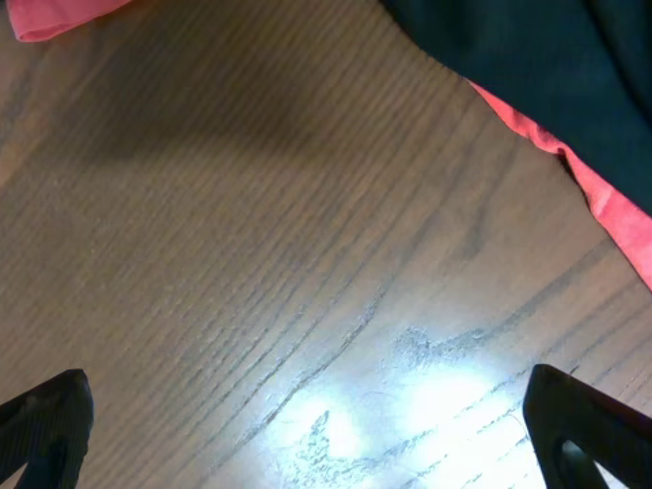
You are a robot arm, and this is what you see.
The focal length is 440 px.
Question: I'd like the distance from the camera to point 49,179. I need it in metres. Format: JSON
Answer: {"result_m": 0.190}

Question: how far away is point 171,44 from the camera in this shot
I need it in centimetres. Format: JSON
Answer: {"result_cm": 18.7}

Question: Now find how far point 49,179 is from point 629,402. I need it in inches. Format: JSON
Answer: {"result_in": 11.4}

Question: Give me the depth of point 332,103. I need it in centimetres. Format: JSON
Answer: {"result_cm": 19.3}

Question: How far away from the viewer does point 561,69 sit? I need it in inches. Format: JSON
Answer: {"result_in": 7.3}

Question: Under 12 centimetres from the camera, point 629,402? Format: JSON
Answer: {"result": false}

